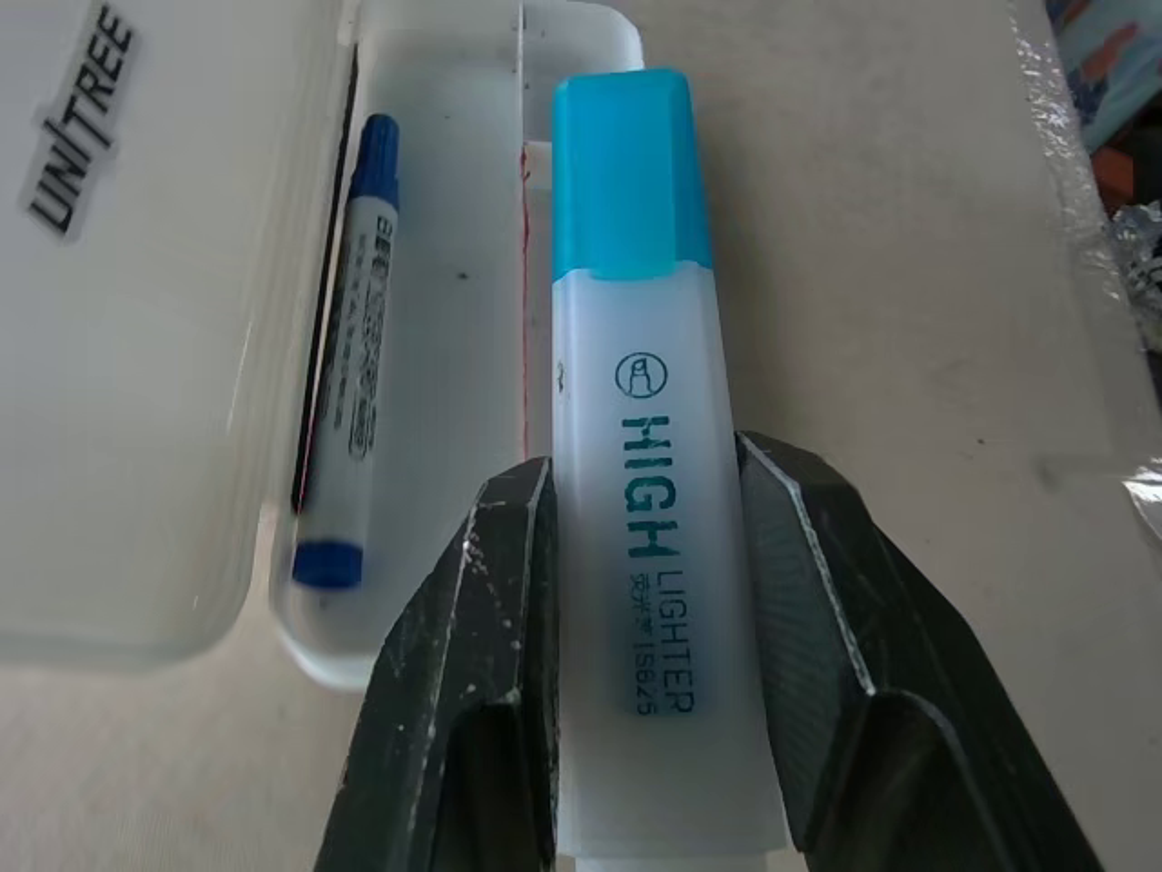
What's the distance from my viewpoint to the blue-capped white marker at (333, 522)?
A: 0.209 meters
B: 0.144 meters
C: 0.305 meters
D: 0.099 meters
B
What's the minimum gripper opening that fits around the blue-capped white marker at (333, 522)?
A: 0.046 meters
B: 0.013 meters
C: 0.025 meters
B
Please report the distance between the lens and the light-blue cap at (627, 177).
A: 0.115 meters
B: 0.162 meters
A
